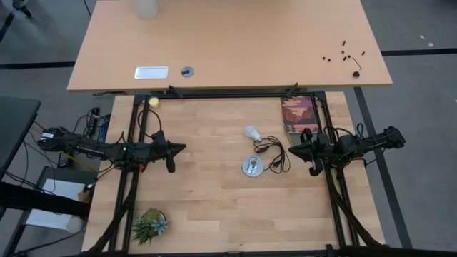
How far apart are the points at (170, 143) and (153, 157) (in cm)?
8.3
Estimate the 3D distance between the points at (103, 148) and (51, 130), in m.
0.19
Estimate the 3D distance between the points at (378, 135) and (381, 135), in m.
0.01
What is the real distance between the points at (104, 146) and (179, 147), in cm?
27.4
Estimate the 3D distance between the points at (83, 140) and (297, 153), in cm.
77.2
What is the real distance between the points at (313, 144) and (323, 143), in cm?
7.1
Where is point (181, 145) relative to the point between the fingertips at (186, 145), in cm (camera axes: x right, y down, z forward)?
-1.6, -0.4, -1.2
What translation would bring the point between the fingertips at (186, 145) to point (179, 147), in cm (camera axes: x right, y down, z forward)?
-2.2, 0.4, -2.3
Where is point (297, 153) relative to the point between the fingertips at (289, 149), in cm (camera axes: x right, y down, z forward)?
2.8, 1.6, -0.3
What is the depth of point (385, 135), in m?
0.88
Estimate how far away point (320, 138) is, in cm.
79.7
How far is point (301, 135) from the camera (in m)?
0.93
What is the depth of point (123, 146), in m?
0.86
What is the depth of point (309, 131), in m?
0.88
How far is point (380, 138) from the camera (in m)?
0.88
